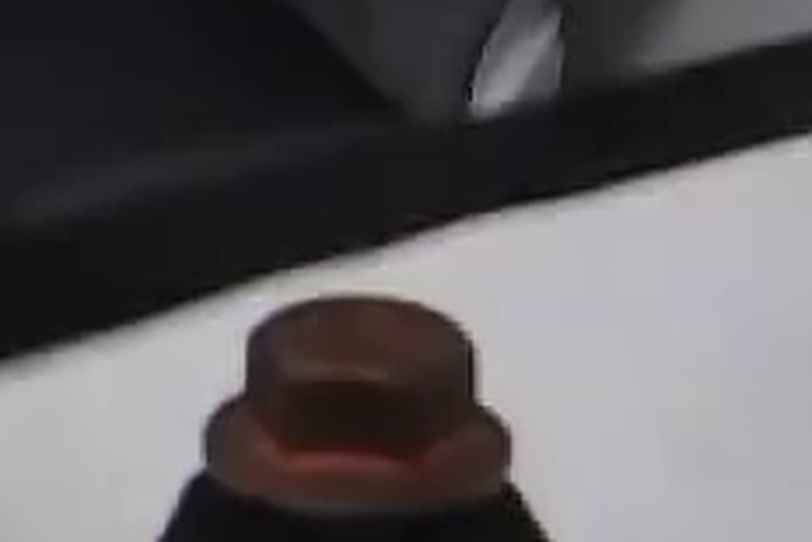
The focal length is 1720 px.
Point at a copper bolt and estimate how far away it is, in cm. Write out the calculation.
Pixel: (358, 421)
Edge pixels: (358, 298), (358, 512)
Size in pixels = 512 - 298 = 214 px
Actual size ≈ 1.3 cm
Depth = focal length · actual size / size in pixels = 1720 · 1.3 / 214 = 10.4 cm
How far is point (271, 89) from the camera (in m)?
1.19
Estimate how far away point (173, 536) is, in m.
0.10
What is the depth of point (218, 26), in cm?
123.8
